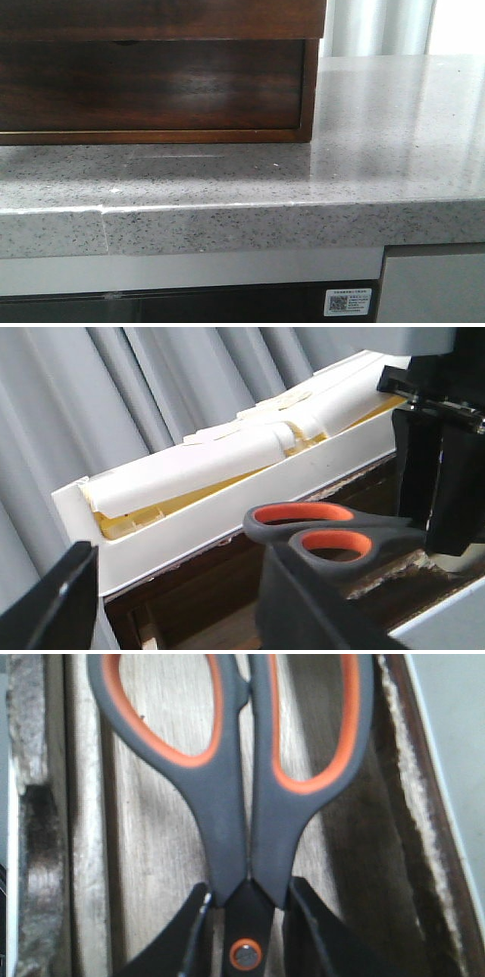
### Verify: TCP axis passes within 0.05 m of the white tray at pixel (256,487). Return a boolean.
False

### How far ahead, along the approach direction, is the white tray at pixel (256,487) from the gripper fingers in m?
Approx. 0.187 m.

